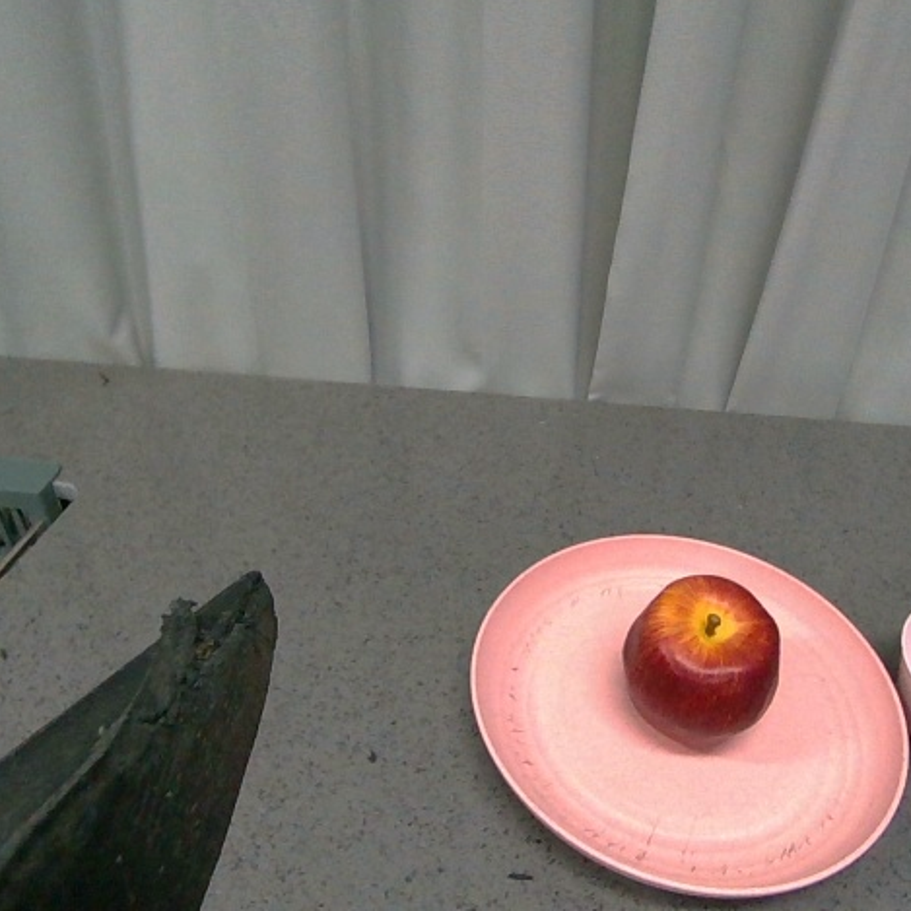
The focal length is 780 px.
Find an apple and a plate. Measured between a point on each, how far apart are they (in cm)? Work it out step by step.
Apple: pixel (702, 649), depth: about 37.3 cm
Plate: pixel (762, 814), depth: about 37.8 cm
Offset across the image: about 8.9 cm
Depth offset = 37.8 - 37.3 = 0.5 cm
Total distance = sqrt(offset across the image^2 + depth offset^2) = sqrt(8.9^2 + 0.5^2) = 8.9 cm
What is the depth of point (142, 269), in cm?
69.7
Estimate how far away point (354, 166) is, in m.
0.623
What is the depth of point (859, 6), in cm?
51.9
